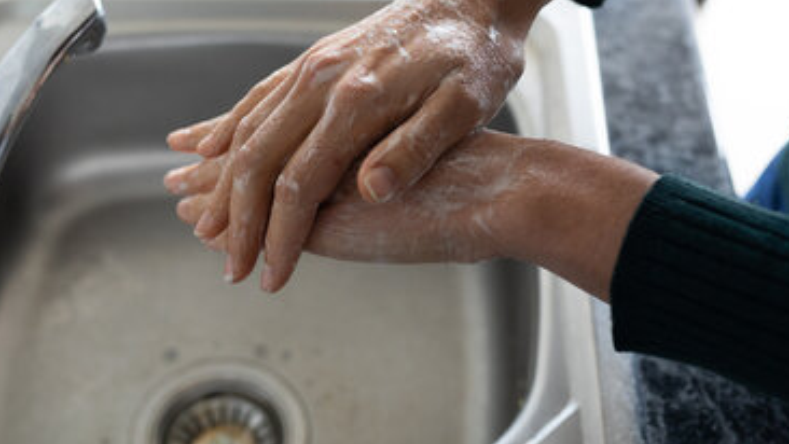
Query: Tell me how far it is between the spot at (369, 330) and the drain strainer at (220, 432).
A) 76 mm
B) 119 mm
C) 48 mm
Result: B
Query: Depth to the drain strainer at (220, 432), please.
A) 6090 mm
B) 1840 mm
C) 1012 mm
D) 3348 mm
Result: C
Query: Is the spot at (369, 330) farther from the camera than the spot at (509, 11)?
A) No
B) Yes
Result: B
Query: Please verify whether the lens is less than 1400 mm from the sink basin at (173, 320).
A) Yes
B) No
Result: A
Query: how far away is the spot at (82, 326) from the camera in this shot
A) 99 mm
B) 477 mm
C) 1045 mm
D) 217 mm
Result: C
